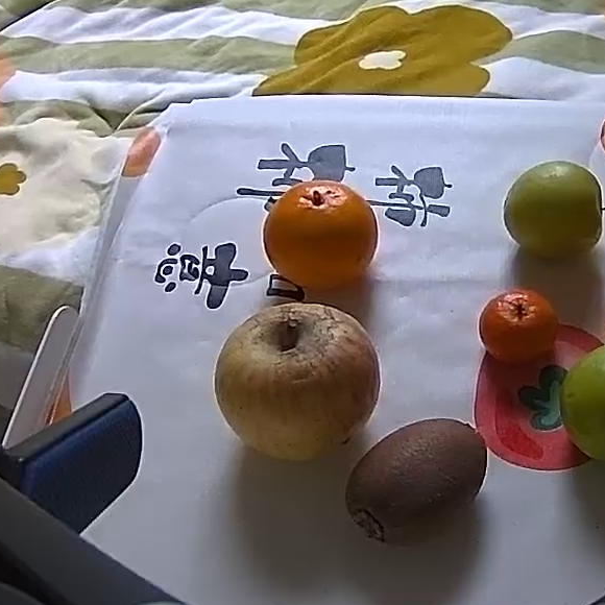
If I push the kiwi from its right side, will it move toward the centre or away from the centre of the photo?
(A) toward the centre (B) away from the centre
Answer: A
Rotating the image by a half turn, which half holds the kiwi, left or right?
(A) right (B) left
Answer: B
